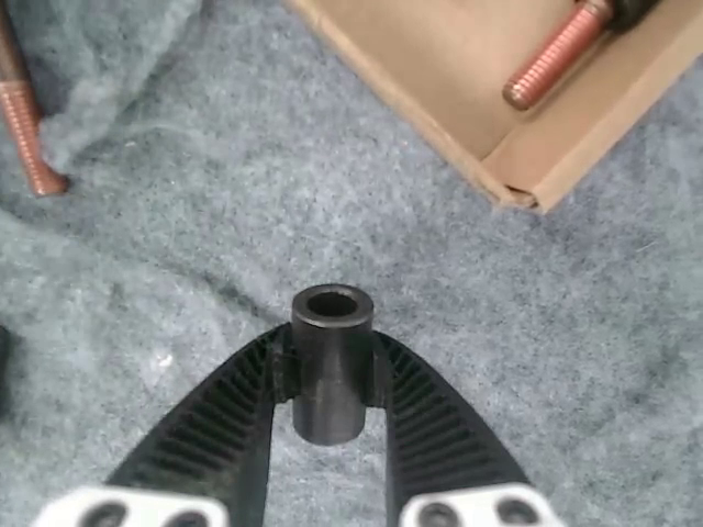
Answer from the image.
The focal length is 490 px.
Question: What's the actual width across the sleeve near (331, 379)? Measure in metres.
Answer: about 0.027 metres

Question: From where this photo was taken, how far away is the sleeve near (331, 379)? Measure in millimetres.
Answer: about 114 millimetres

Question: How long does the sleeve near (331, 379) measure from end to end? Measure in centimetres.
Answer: about 3.9 centimetres

